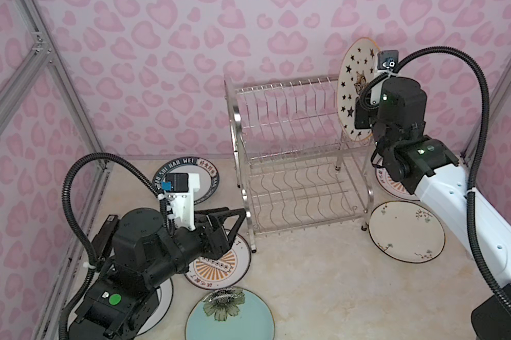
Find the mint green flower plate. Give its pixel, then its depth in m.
(229, 332), 0.859 m
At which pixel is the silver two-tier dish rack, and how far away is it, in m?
(300, 165), 1.139 m
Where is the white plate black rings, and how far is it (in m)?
(165, 293), 0.931 m
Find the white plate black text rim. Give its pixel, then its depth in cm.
(208, 175), 117.2 cm
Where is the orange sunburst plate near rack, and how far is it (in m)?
(205, 272), 0.967 m
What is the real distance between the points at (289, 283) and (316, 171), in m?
0.346
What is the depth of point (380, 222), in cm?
106.5
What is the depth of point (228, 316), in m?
0.894
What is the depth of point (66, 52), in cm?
98.6
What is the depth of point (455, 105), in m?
1.126
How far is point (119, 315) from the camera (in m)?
0.490
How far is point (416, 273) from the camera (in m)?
0.970
